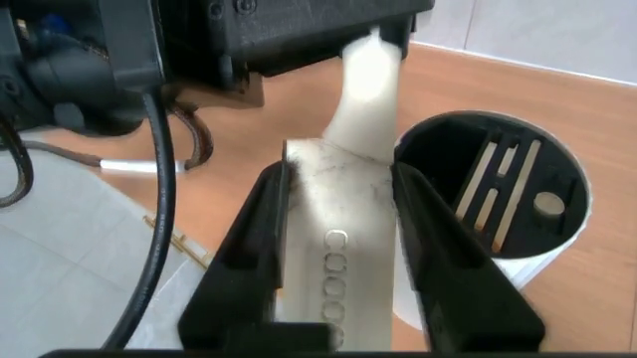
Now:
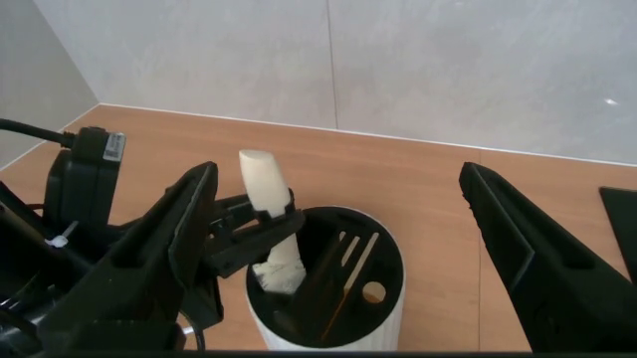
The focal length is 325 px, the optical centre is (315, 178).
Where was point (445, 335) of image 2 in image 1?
[589, 293]
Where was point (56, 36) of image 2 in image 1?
out of view
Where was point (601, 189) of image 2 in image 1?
out of view
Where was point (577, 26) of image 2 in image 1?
out of view
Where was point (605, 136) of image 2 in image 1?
out of view
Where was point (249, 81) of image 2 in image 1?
out of view
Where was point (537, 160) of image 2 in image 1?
out of view
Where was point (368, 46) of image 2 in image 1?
out of view
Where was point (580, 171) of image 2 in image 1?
out of view
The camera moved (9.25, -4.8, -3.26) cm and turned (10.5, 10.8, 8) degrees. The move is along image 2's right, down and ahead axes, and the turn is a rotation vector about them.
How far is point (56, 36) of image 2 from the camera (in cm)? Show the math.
Same point in image 1: out of view, so can't triangulate
Depth by eye ≈ 84.6 cm
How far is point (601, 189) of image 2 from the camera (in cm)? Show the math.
Same point in image 1: out of view, so can't triangulate
Depth by eye ≈ 56.7 cm
